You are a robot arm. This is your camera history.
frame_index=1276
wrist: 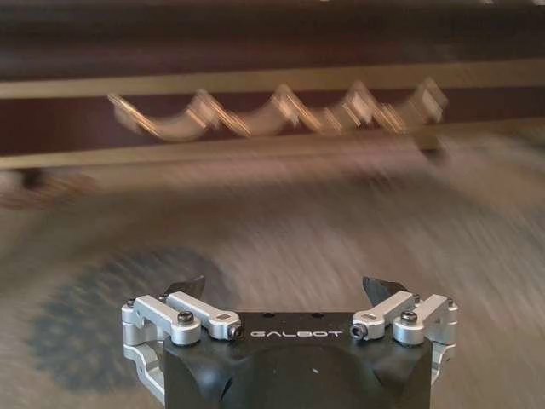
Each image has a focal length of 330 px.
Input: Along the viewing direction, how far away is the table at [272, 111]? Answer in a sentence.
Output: The table at [272, 111] sits about 0.431 m away.
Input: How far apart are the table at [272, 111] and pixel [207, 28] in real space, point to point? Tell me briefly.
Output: Around 0.123 m, point to point.
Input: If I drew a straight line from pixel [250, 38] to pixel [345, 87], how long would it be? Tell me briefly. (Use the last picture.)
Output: roughly 0.134 m
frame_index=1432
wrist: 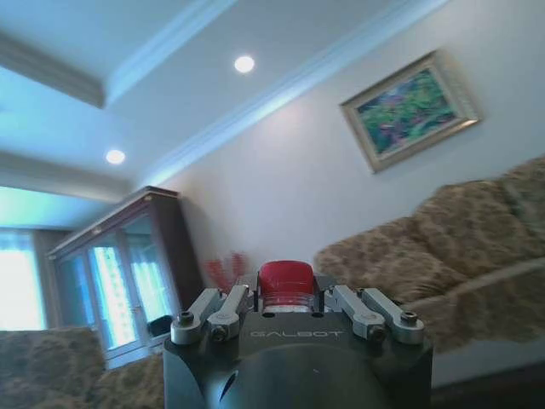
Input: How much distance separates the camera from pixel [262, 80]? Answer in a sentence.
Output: Pixel [262, 80] sits about 2.909 m away.
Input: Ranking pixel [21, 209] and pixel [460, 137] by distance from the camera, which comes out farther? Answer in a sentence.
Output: I'd go with pixel [21, 209].
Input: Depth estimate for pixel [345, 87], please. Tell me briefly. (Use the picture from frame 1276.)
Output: About 0.430 m from the camera.
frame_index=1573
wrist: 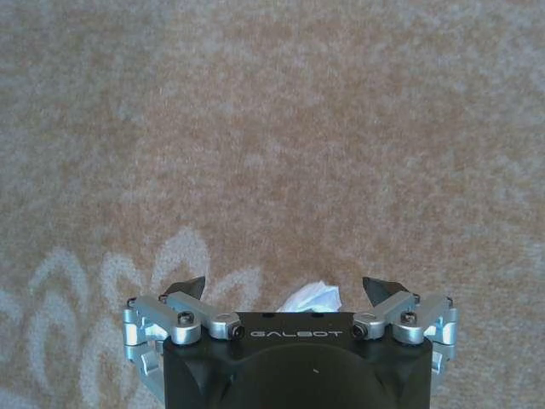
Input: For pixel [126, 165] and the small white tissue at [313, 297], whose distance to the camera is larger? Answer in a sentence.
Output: That's pixel [126, 165].
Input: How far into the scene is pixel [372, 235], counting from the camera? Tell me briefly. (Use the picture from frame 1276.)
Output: Somewhere near 0.788 m.
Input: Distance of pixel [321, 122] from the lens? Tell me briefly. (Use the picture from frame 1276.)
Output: About 0.444 m.
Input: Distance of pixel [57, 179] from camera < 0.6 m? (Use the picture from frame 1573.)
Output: yes
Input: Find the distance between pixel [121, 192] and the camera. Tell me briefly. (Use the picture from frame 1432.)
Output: Roughly 3.692 m from the viewpoint.
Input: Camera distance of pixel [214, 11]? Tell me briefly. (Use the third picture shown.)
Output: About 0.320 m from the camera.
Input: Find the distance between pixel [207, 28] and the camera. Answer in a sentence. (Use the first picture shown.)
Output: Its depth is about 0.379 m.
